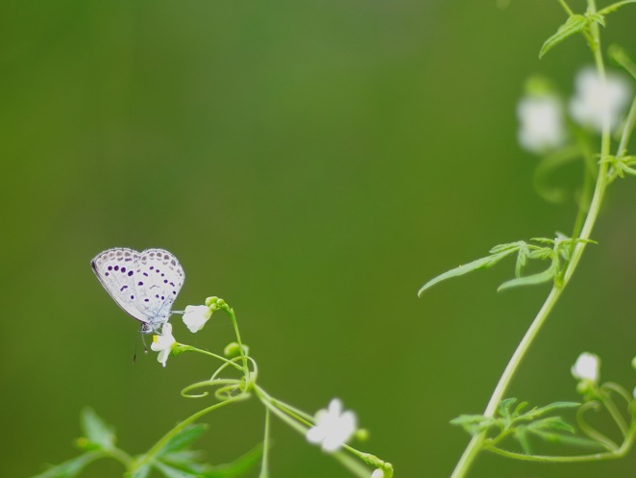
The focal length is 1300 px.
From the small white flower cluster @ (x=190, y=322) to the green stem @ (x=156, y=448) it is 2.5 cm.
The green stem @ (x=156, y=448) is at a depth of 24.8 cm.
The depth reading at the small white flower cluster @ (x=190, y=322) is 24.8 cm.
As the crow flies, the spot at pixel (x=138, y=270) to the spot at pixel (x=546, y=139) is 9.4 cm.
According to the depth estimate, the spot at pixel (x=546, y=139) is 28.3 cm from the camera.
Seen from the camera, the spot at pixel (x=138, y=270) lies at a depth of 29.7 cm.
